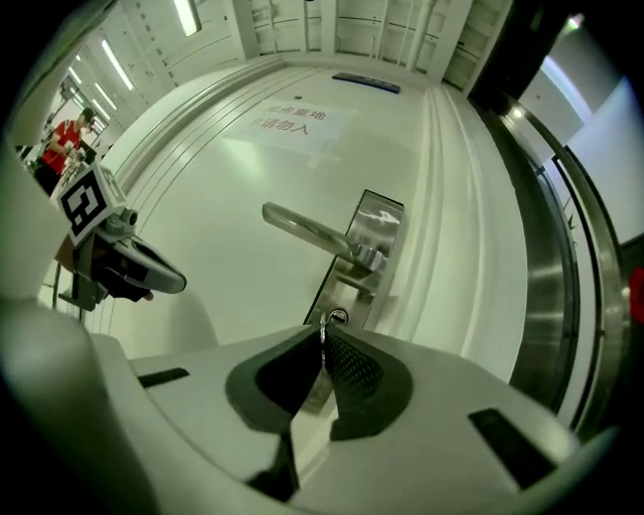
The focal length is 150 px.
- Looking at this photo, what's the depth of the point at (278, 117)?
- 31.8 centimeters.
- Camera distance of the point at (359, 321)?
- 17.5 centimeters.
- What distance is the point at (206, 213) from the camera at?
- 23.5 centimeters.
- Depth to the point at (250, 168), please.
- 26.3 centimeters.
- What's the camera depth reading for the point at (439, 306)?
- 14.7 centimeters.
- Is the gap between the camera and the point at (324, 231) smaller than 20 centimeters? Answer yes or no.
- Yes.
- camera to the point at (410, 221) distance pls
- 21.8 centimeters.
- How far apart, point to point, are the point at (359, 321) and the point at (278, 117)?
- 50.2 centimeters.
